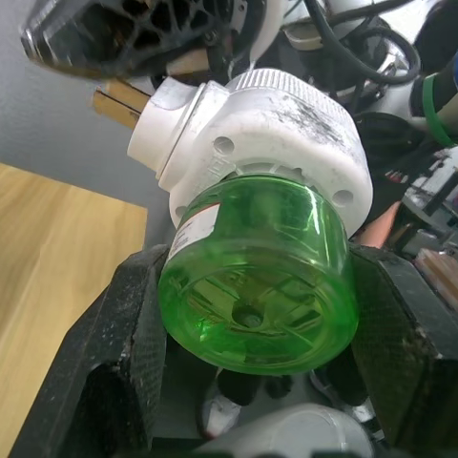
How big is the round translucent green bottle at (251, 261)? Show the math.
Real size: about 4.8 cm
Opposite edges: (241, 176), (266, 374)
Apparent size = sqrt((266 - 241)^2 + (374 - 176)^2) = 200 px
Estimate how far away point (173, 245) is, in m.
0.09
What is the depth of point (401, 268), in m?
0.07
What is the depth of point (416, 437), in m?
0.06
